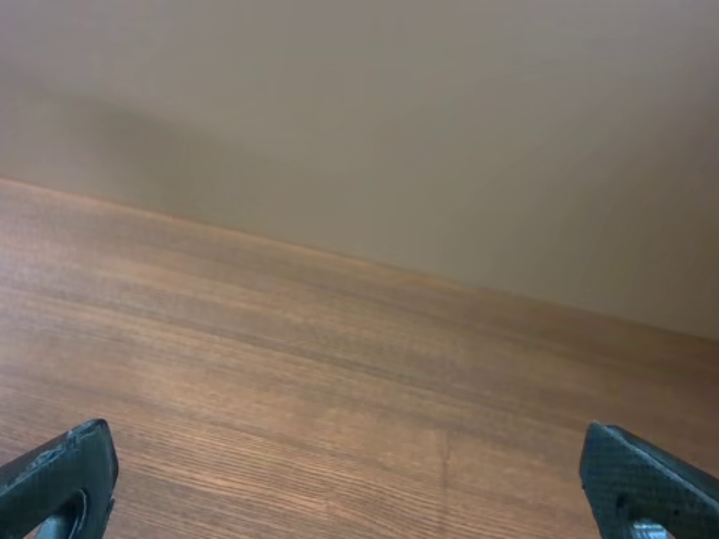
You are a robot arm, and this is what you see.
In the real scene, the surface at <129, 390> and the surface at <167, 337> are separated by 6.8 centimeters, point to point.
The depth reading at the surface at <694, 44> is 47.4 centimeters.
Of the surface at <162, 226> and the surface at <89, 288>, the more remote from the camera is the surface at <162, 226>.
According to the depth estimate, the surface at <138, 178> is 62.3 centimeters from the camera.
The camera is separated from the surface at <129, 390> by 34.9 centimeters.
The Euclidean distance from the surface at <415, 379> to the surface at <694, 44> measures 42.8 centimeters.
